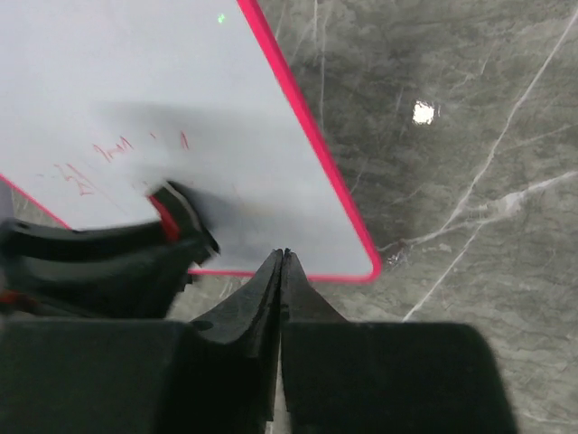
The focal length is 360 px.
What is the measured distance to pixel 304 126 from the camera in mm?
177

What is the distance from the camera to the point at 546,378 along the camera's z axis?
0.253 m

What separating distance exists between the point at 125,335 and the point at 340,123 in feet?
0.917

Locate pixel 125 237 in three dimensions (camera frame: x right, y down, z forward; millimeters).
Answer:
(-122, 16, 254)

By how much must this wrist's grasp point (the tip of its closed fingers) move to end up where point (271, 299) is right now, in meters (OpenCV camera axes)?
(-0.001, 0.004, -0.055)

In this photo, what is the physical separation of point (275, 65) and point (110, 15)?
0.084 m

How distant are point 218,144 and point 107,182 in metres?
0.131

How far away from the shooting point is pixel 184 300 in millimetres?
439

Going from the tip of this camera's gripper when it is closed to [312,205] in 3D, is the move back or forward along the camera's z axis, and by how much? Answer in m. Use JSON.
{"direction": "forward", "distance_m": 0.071}

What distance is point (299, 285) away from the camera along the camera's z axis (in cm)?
10.3

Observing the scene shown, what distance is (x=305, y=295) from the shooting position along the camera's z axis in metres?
0.096

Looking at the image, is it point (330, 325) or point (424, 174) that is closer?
point (330, 325)

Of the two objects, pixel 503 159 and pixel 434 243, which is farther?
pixel 434 243

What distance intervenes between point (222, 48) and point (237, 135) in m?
0.048

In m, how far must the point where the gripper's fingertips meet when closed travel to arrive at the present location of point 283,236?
0.108

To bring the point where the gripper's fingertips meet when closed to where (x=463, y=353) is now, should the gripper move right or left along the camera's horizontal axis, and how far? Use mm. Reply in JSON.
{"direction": "right", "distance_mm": 21}

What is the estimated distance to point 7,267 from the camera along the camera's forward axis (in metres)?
0.188

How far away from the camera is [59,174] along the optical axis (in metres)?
0.299

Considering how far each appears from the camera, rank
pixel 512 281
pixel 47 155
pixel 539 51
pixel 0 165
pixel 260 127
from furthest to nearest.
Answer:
pixel 0 165
pixel 47 155
pixel 512 281
pixel 539 51
pixel 260 127

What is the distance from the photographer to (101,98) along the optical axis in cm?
21.0

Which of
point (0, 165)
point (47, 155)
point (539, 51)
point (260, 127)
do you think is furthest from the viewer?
point (0, 165)

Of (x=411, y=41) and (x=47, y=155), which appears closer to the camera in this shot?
(x=411, y=41)

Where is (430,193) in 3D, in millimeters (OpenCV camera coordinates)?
(102, -17, 269)

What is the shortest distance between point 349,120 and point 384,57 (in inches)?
2.10

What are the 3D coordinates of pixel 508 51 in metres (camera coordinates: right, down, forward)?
(0.137, -0.106, 0.227)

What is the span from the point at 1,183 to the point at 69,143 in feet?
1.681

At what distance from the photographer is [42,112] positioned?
0.781 ft
